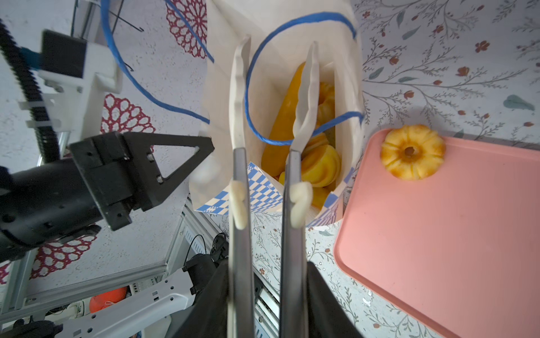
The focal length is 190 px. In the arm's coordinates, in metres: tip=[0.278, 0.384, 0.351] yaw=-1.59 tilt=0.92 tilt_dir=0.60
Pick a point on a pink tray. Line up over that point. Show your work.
Pink tray: pixel (437, 241)
Spot straight below the gripper: (266, 272)
Error right in the picture ~ 0.088 m
Error up in the picture ~ -0.015 m, ignoring height (the point only appears above the landing spot because of the viewpoint)
Picture right, in the arm's axes = (cos(yaw), sin(yaw)) = (cos(-1.59), sin(-1.59)) = (-0.019, -1.000)
Picture up, in the arm's axes = (-sin(yaw), cos(yaw)) = (1.000, -0.019)
Move = error right * picture right + error up * picture up = 0.088 * (-0.019, -1.000) + (-0.015) * (1.000, -0.019) = (-0.017, -0.088) m
Goal = tip + move = (0.278, 0.384) + (-0.017, -0.088) = (0.261, 0.296) m
Length of the move = sqrt((-0.017)**2 + (-0.088)**2) = 0.090 m
Already lined up (within 0.02 m)? 0.090 >= 0.02, so no
